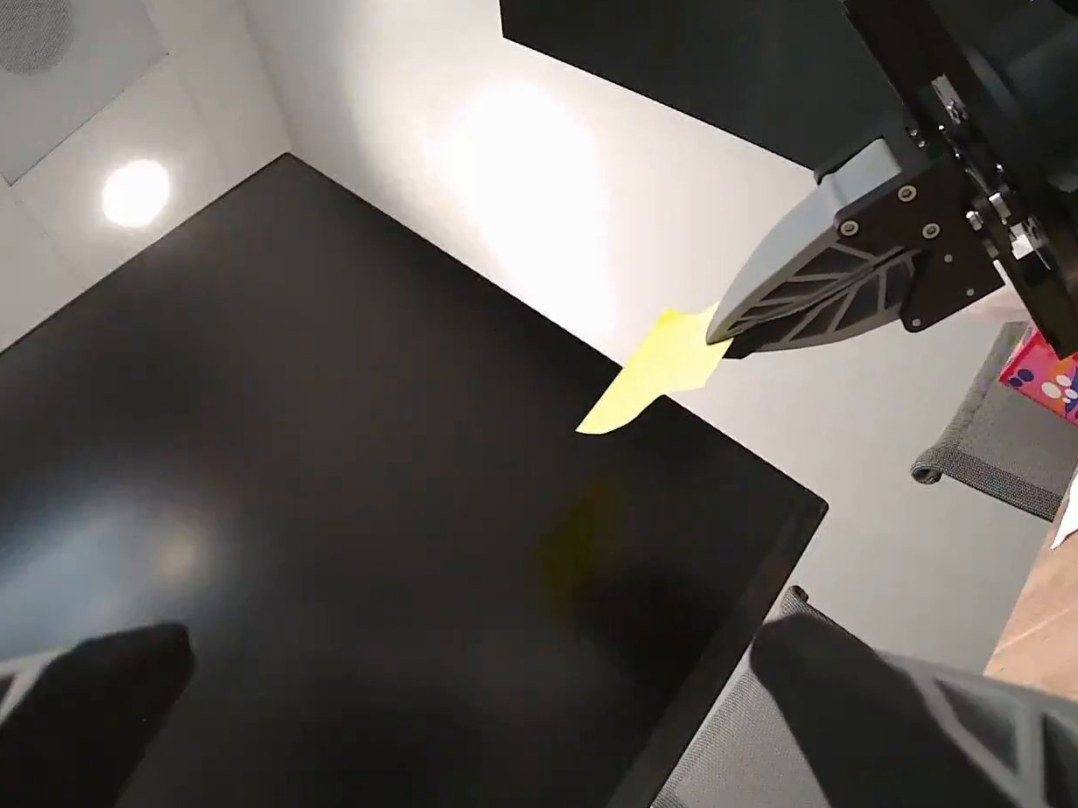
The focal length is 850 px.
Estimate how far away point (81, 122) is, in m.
2.215
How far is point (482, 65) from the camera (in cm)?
194.6
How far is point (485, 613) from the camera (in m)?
0.356
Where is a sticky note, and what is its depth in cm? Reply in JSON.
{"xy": [672, 357], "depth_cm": 30.2}
